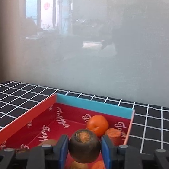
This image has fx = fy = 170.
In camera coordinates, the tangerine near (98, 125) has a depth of 304 millimeters.
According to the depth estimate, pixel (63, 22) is 530 millimeters from the camera.
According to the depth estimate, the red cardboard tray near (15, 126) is 254 millimeters from the camera.
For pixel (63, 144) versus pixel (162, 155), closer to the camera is pixel (162, 155).
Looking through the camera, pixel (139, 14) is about 438 millimeters away.
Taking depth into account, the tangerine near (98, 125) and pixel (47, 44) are 373 millimeters apart.
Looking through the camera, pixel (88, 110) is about 345 millimeters away.
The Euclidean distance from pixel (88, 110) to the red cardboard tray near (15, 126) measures 150 millimeters.
